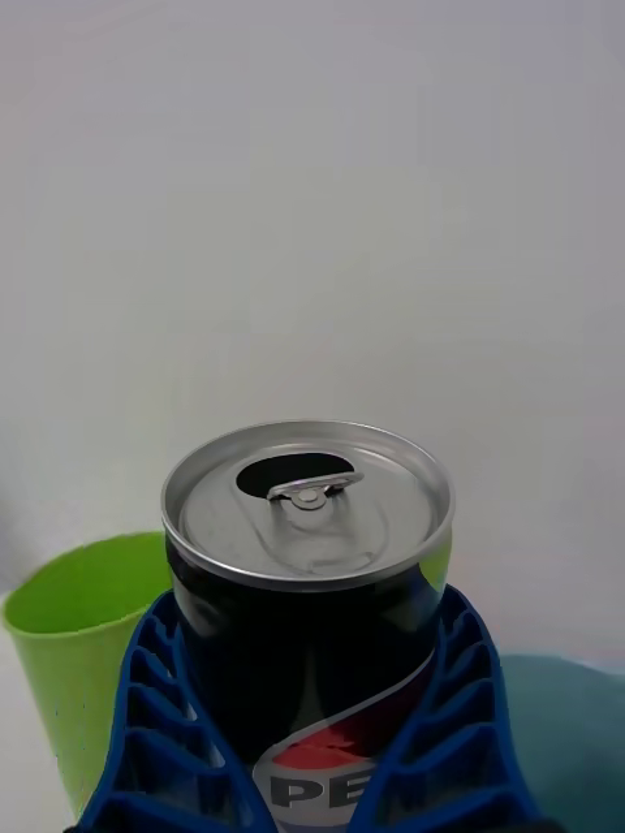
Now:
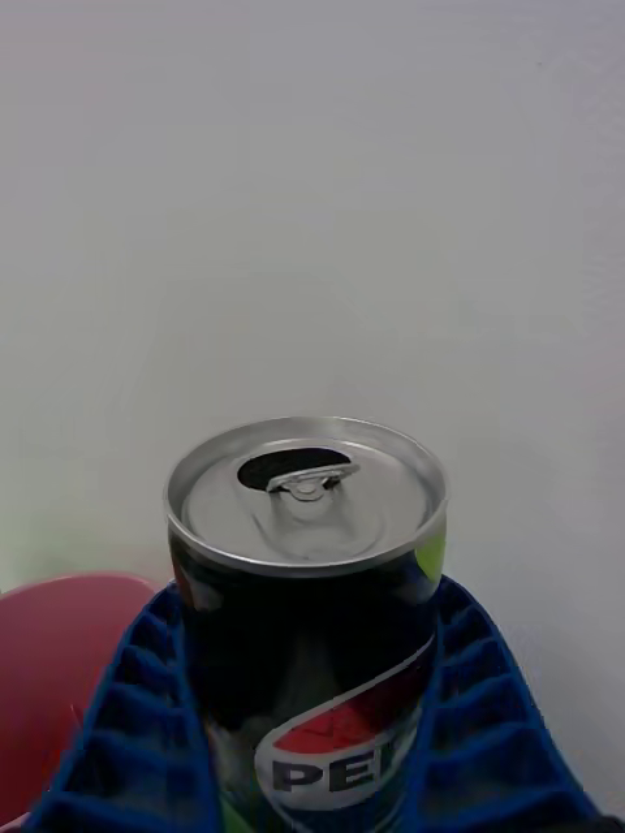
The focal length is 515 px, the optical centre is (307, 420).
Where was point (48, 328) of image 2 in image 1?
[267, 374]
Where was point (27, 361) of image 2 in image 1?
[244, 399]
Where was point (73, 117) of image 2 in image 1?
[311, 222]
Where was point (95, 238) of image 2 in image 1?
[319, 308]
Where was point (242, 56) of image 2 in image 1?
[449, 179]
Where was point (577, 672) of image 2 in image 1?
out of view
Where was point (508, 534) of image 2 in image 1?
out of view
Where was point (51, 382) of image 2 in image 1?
[262, 416]
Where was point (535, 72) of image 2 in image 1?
out of view
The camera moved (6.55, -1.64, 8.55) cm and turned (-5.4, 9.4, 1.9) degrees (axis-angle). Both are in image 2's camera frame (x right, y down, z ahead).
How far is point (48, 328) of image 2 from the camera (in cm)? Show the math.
Match in image 1: (267, 374)
Lens distortion: small
Without the rotation = (267, 374) rotated by (5.4, -9.4, -1.9) degrees = (177, 325)
Parallax in x = 177 - 48 = 129 px
Pixels from centre = 177 - 307 = -130 px
Depth = (focal length * move right - pixels from centre * move ahead) / parallax = (515 * 6.55 - (-130) * 8.55) / 129 = (3373.25 - (-1111.5)) / 129 = 4484.75 / 129 = 34.8 cm
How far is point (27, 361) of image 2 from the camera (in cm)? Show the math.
Match in image 1: (244, 399)
Lens distortion: small
Without the rotation = (244, 399) rotated by (5.4, -9.4, -1.9) degrees = (153, 352)
Parallax in x = 153 - 27 = 126 px
Pixels from centre = 153 - 307 = -154 px
Depth = (focal length * move right - pixels from centre * move ahead) / parallax = (515 * 6.55 - (-154) * 8.55) / 126 = (3373.25 - (-1316.7)) / 126 = 4689.95 / 126 = 37.2 cm
